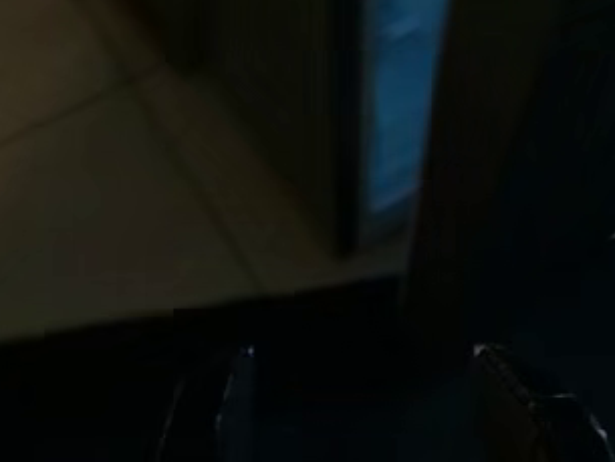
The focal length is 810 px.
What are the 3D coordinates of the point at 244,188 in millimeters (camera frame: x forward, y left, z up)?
(806, 62, 42)

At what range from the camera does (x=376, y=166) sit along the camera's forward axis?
2.061ft

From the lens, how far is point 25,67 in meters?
0.87

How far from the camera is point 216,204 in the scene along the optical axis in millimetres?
801

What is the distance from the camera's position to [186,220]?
79.6 centimetres

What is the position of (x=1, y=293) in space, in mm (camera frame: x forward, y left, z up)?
(777, 299, -61)

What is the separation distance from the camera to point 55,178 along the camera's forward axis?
819 mm

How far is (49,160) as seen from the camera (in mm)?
828

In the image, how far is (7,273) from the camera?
0.78 m

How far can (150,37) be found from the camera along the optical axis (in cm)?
85.4

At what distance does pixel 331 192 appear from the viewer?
2.178 ft
